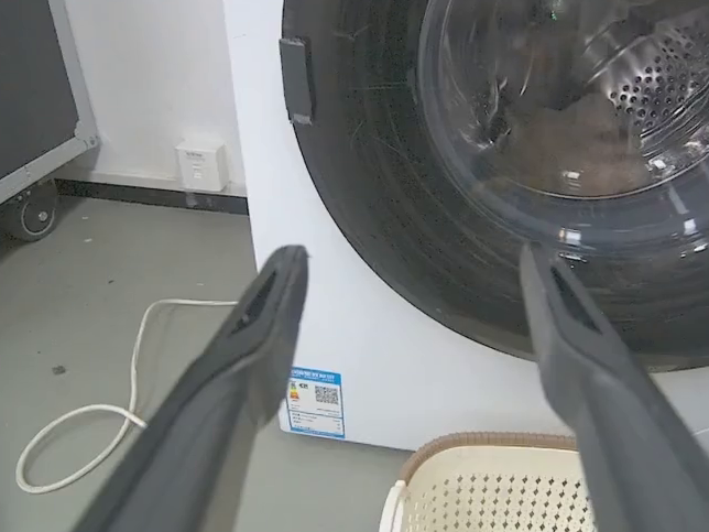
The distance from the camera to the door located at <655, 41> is 37.2 cm.
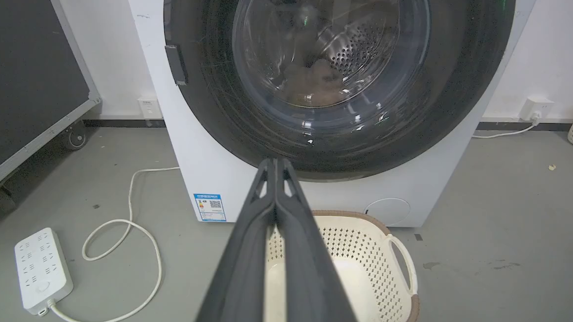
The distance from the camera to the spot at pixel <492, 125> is 103.8 cm.
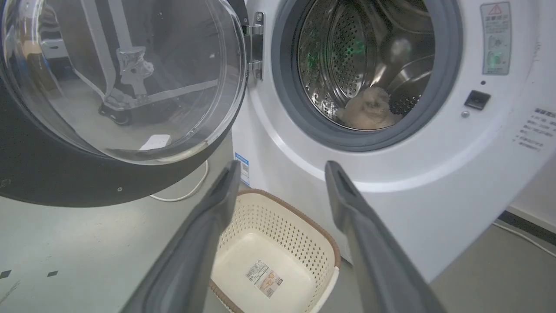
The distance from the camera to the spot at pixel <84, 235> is 59.3 cm.
